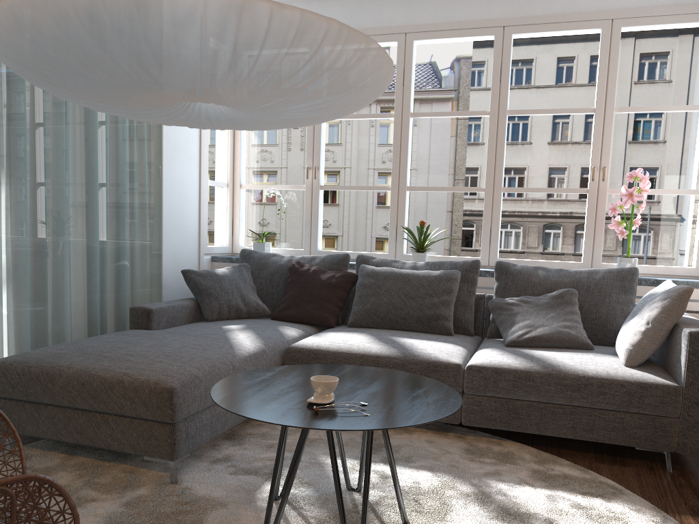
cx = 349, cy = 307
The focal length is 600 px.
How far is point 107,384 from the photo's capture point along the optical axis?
239 cm

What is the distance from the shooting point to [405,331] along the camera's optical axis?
3629 millimetres

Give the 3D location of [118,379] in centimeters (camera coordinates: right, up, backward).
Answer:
(-92, -29, -240)

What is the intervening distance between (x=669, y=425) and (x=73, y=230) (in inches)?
124

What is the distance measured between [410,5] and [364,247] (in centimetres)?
5821

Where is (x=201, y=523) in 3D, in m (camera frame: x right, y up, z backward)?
(-0.50, -0.73, -2.05)

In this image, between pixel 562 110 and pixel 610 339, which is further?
pixel 562 110

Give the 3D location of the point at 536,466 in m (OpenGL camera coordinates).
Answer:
(0.83, -0.71, -2.70)

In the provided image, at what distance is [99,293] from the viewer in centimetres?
352

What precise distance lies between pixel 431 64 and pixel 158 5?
61.1 m

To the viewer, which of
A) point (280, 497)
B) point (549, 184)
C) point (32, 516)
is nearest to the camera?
point (32, 516)

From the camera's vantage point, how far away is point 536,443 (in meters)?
3.04

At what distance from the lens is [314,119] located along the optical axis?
2.45m

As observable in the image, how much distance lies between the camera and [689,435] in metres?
2.66

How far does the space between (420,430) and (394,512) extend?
3.21 feet

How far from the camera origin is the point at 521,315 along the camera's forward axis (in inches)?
135

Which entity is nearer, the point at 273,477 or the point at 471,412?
the point at 273,477

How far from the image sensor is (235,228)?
4934 mm

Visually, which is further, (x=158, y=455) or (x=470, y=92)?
(x=470, y=92)

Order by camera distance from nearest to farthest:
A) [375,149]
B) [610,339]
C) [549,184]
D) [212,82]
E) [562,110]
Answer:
[212,82], [610,339], [562,110], [549,184], [375,149]

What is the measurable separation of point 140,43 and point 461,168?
58646 mm

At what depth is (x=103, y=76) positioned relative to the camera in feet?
6.27

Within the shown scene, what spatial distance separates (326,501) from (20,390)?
1377 mm
